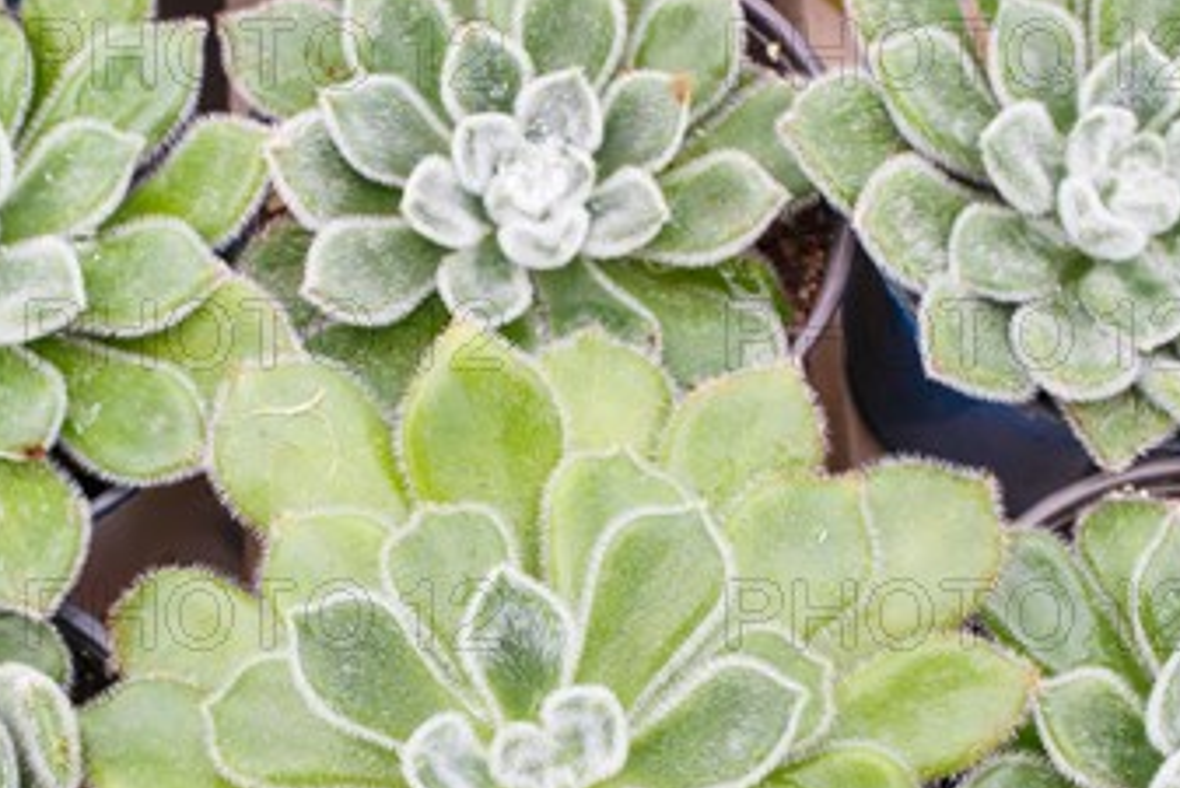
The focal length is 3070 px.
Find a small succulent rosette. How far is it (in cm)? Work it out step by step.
Pixel: (565, 747)
Edges: (92, 716), (1006, 737)
Span in pixels = sqrt((1006 - 92)^2 + (737 - 716)^2) = 914 px
True span ≈ 10.0 cm
Distance from the camera = focal length * true span / span in pixels = 3070 * 10.0 / 914 = 33.6 cm
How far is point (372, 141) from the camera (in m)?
0.383
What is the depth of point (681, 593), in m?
0.336
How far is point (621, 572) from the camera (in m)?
0.337
